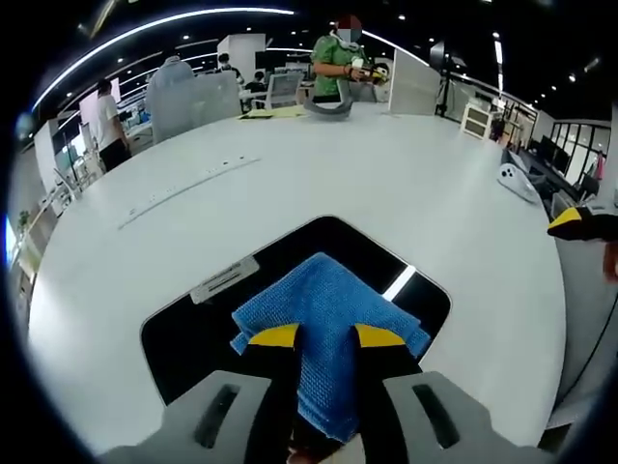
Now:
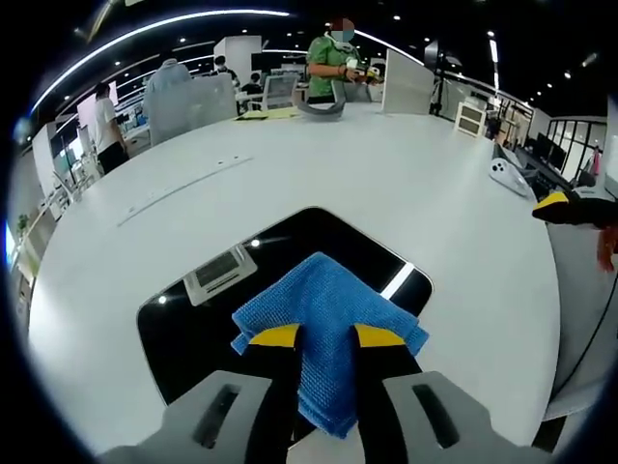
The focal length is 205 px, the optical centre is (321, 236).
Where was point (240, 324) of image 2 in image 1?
on the gripper
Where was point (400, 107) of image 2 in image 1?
[406, 108]
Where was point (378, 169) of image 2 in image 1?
[387, 173]
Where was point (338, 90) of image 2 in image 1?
[344, 89]
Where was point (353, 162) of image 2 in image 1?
[362, 165]
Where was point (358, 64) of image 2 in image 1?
[364, 63]
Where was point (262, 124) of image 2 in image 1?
[267, 123]
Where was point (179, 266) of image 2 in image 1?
[183, 274]
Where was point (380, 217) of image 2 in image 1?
[392, 224]
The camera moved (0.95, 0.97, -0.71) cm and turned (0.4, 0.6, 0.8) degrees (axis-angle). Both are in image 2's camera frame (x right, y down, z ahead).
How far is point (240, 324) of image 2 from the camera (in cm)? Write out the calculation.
In image 1: it moves with the camera, so can't triangulate
Depth ≈ 10.9 cm
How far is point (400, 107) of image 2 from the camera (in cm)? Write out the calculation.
In image 1: (406, 108)
Lens distortion: too large to triangulate
Depth ≈ 92.7 cm
